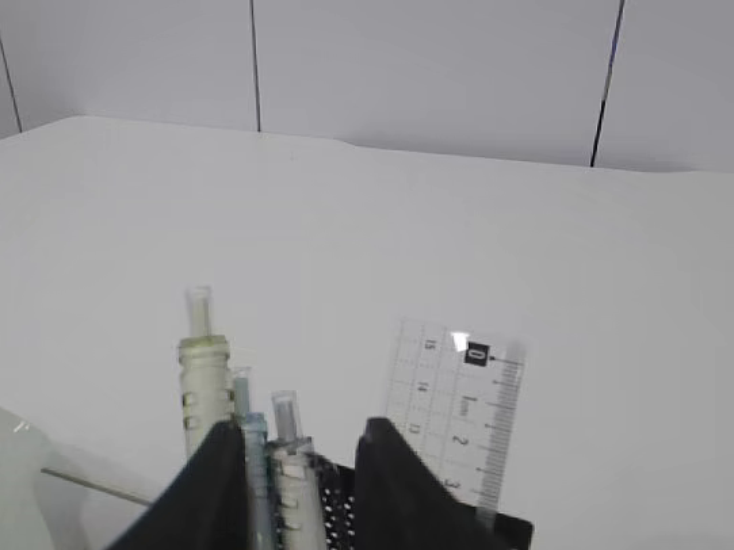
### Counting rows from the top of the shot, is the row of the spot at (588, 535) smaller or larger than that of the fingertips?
larger

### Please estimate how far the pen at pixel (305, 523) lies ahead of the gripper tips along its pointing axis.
1.8 cm

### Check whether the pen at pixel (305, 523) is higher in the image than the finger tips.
no

